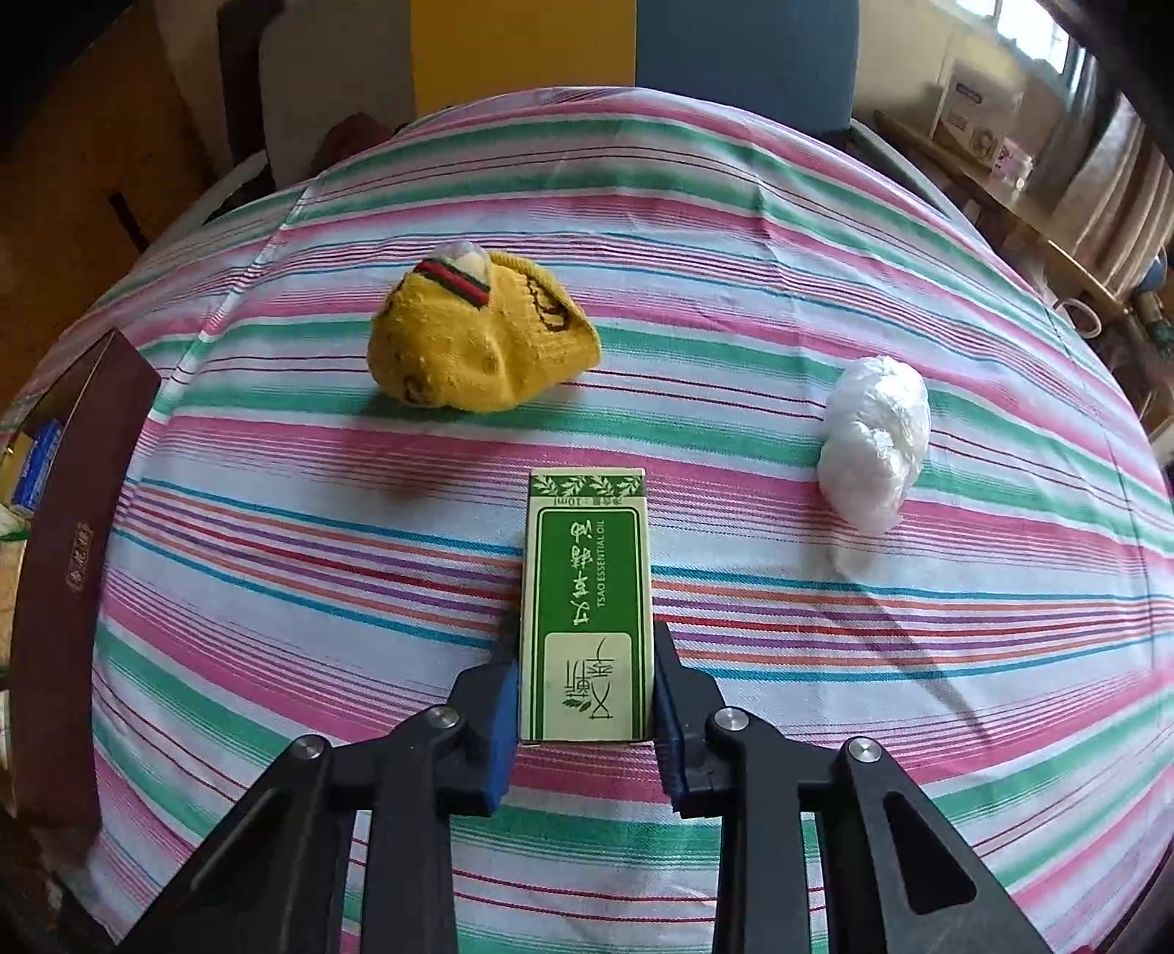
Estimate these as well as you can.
Input: If this photo were rotated 90 degrees counterclockwise, would the yellow sock ball be below or above the white plastic wad?
Output: Below.
Input: If the white plastic wad and the yellow sock ball swapped places, which way would the white plastic wad have to move across the image, right or left?
Output: Left.
